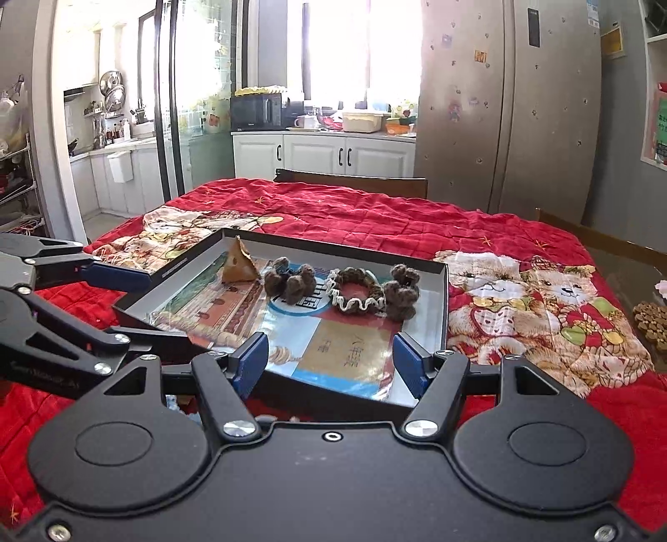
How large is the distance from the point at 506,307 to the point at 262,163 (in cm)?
207.5

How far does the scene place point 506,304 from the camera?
1.082ft

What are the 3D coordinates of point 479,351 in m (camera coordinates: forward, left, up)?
(0.279, -0.149, -0.089)

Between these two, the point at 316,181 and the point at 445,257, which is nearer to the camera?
the point at 445,257

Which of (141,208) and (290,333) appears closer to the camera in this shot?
(290,333)

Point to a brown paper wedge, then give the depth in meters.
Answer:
[239,264], 0.360 meters

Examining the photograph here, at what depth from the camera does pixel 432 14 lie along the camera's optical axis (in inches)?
40.28

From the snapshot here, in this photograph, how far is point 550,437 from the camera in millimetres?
44

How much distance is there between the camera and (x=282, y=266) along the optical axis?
35.5 centimetres

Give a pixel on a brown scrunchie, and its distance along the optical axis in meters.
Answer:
[354,288], 0.365 meters

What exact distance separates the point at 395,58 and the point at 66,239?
2.350 m

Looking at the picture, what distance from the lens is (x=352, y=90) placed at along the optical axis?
2.092m

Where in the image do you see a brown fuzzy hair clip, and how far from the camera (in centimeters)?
(292,282), 32.9 centimeters

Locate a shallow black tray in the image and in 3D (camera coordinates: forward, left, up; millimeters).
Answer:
(445, 309), at (284, -109, -45)

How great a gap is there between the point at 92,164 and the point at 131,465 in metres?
4.029

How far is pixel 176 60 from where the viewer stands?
151.9cm

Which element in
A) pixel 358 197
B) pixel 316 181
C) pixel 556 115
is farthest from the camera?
pixel 556 115

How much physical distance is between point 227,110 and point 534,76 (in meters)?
2.113

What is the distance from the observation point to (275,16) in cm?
189.8

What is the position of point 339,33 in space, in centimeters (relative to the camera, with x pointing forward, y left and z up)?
(191.3, -6.2, 175.3)

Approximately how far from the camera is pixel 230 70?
2040 mm
